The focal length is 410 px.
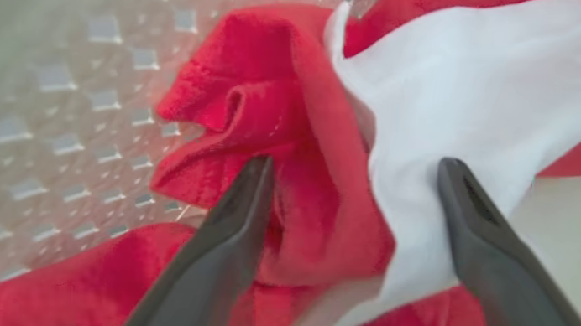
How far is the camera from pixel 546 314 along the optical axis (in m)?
0.064

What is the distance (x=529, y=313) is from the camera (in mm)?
66

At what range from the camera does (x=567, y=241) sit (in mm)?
173

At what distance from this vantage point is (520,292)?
0.226ft

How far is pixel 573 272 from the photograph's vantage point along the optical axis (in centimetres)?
17.2

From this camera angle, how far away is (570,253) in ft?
0.566

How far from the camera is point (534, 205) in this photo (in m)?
0.175
